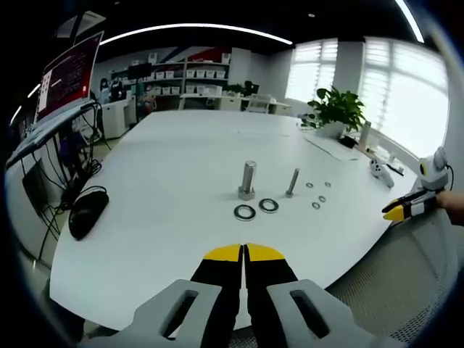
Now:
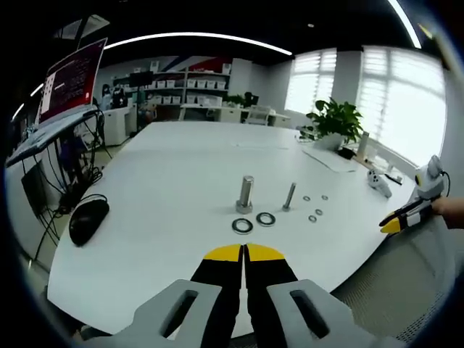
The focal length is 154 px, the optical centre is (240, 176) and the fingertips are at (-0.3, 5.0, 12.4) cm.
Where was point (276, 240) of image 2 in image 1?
[279, 228]
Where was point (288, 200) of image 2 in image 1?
[291, 186]
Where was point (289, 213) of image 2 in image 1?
[292, 199]
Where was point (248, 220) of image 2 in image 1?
[251, 207]
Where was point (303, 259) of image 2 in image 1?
[305, 248]
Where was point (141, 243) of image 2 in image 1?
[141, 234]
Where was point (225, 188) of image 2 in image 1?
[226, 175]
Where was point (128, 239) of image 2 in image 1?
[128, 230]
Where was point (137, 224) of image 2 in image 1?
[137, 214]
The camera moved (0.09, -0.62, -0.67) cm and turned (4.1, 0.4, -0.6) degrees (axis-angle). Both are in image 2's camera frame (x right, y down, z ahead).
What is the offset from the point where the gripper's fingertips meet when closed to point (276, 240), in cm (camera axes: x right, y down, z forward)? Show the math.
Match in image 1: (279, 228)
Lens distortion: small
Without the rotation = (279, 228) rotated by (-4.1, -0.4, 0.6) degrees = (278, 241)
Parallax in x = 278 - 276 = 2 px, too small to triangulate
Estimated depth ~ 23.2 cm
Right of the camera ~ 5.9 cm
Down from the camera ~ 10.5 cm
From the fingertips = (right, down, depth) - fingertips = (5.9, 10.5, 23.2) - (-0.3, 5.0, 12.4) = (6.2, 5.5, 10.8) cm
Between the fingers? no
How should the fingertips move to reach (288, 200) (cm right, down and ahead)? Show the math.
Match in image 1: (291, 186)
Lens distortion: small
Without the rotation = (291, 186) rotated by (-4.1, -0.4, 0.6) degrees = (290, 198)
Parallax in x = 290 - 288 = 2 px, too small to triangulate
Estimated depth ~ 29.7 cm
Right of the camera ~ 9.6 cm
Down from the camera ~ 4.8 cm
From the fingertips = (right, down, depth) - fingertips = (9.6, 4.8, 29.7) - (-0.3, 5.0, 12.4) = (9.9, -0.2, 17.3) cm
Between the fingers? no
